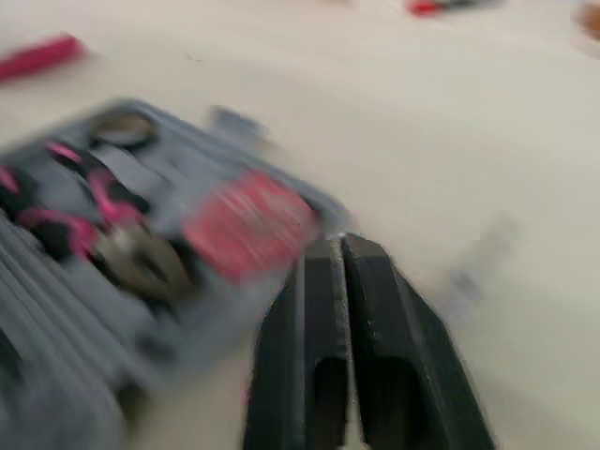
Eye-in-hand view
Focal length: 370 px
Depth reading at the surface at (119, 310)?
Options: 15 cm | 30 cm | 58 cm
=> 15 cm
How far away does the surface at (376, 293) sit from the point where this was shot?
Options: 29 cm | 14 cm | 3 cm | 7 cm
=> 7 cm
Which is at a greater distance from the camera, the surface at (124, 277) or the surface at (55, 185)?
Options: the surface at (55, 185) | the surface at (124, 277)
=> the surface at (55, 185)
distance camera the surface at (76, 151)
Options: 47 cm | 22 cm
=> 22 cm
